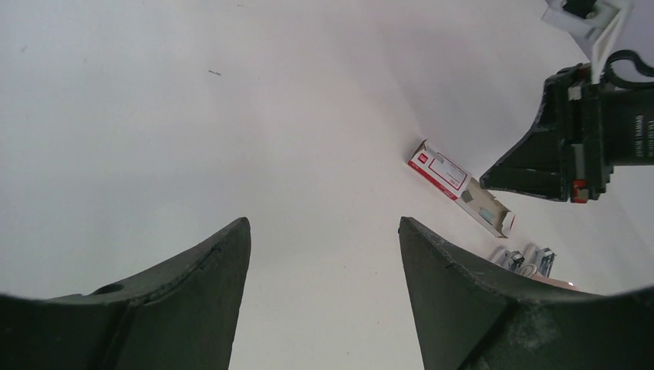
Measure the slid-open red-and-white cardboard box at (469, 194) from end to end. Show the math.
Physical size: about 14.3 cm
Opposite edges: (416, 150), (511, 228)
Size in pixels = sqrt((511 - 416)^2 + (228 - 150)^2) = 123 px
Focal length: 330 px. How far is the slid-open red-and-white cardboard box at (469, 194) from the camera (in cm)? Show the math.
Distance from the camera = focal length * physical size / size in pixels = 330 * 14.3 / 123 = 38.4 cm
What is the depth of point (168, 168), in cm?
29.0
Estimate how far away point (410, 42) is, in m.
0.48
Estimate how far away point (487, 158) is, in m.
0.43
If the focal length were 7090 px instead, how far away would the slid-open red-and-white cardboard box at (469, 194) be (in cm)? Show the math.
Distance from the camera = focal length * physical size / size in pixels = 7090 * 14.3 / 123 = 824.3 cm
